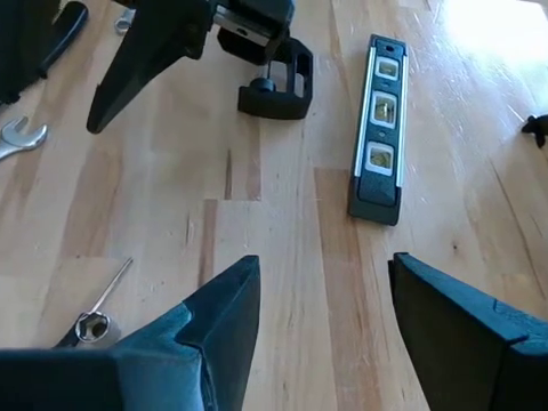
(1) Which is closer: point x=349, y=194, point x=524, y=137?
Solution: Point x=349, y=194
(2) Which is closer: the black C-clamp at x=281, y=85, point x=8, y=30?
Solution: Point x=8, y=30
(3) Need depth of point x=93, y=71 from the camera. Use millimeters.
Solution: 326 mm
